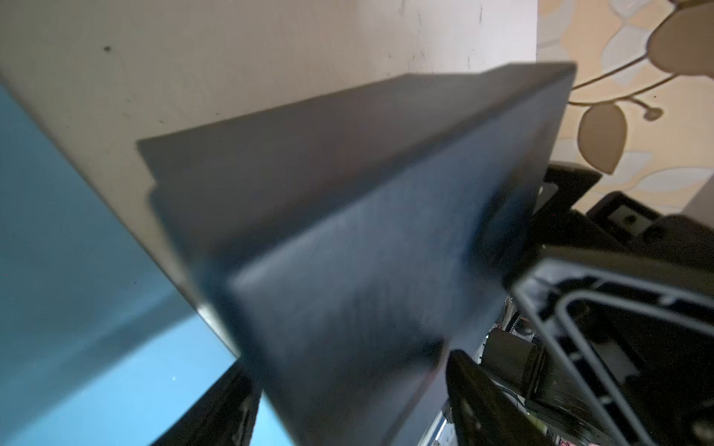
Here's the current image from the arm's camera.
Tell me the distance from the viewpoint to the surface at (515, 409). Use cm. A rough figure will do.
approximately 6 cm
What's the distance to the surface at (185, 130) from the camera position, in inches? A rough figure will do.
approximately 4 in
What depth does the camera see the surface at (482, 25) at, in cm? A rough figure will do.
approximately 24 cm
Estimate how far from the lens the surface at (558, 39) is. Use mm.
approximately 374 mm
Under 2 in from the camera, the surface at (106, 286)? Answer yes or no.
no
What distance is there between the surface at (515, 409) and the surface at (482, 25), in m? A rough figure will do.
approximately 0.29 m
